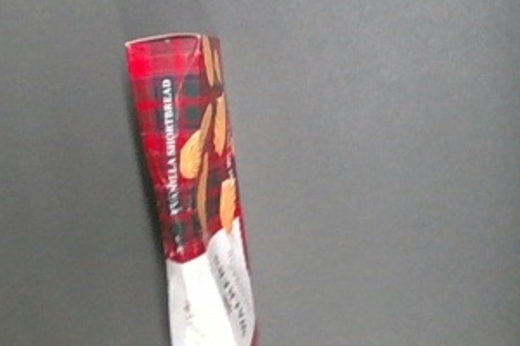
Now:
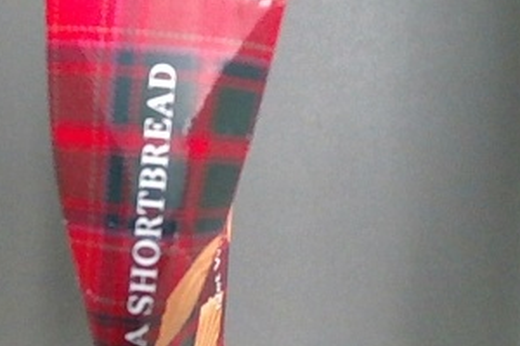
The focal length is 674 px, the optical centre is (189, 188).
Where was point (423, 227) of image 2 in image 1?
out of view
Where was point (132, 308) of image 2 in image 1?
moved
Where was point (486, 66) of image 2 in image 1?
out of view
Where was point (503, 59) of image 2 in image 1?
out of view
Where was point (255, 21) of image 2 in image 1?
moved
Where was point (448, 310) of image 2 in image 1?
out of view
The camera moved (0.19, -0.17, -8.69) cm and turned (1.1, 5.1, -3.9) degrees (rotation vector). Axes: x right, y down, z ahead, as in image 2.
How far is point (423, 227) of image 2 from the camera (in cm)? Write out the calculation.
Match in image 1: out of view, so can't triangulate
Depth ≈ 55.4 cm
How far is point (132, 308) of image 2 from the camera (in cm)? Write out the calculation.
Match in image 1: it moved, so can't triangulate
Depth ≈ 11.2 cm
